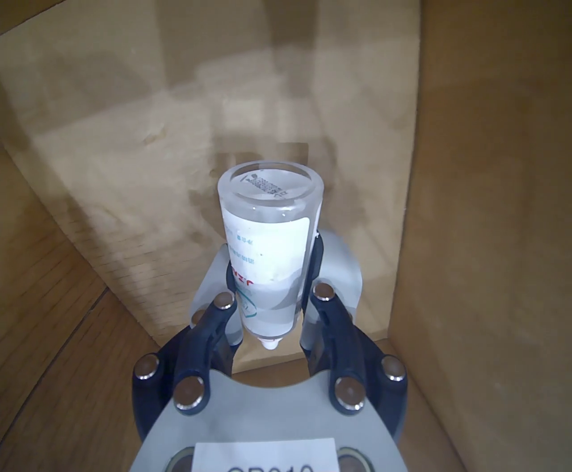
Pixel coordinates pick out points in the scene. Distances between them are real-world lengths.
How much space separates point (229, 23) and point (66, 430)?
0.211 m

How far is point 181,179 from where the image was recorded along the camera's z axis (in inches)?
5.03

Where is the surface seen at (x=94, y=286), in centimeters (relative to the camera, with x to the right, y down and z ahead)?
(-12.2, 3.4, 14.0)

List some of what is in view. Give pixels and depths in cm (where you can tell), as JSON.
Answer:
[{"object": "open brown cardboard box", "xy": [492, 178], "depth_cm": 8.7}, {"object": "clear cylindrical white-labelled bottle", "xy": [268, 222]}]

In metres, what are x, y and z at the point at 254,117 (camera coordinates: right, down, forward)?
(-0.013, -0.064, 0.116)

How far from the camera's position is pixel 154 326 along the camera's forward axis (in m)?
0.179

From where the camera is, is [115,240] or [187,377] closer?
[187,377]

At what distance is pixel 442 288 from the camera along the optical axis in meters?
0.136

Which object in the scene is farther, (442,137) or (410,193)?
(410,193)

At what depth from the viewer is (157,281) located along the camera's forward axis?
160 millimetres

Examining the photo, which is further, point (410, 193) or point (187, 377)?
point (410, 193)

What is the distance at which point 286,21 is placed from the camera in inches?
3.73

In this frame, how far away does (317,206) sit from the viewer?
8.0cm

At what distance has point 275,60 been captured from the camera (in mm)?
103

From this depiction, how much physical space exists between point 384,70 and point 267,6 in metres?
0.066

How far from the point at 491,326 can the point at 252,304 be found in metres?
0.124

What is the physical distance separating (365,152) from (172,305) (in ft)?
0.590

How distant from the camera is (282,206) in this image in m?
0.071
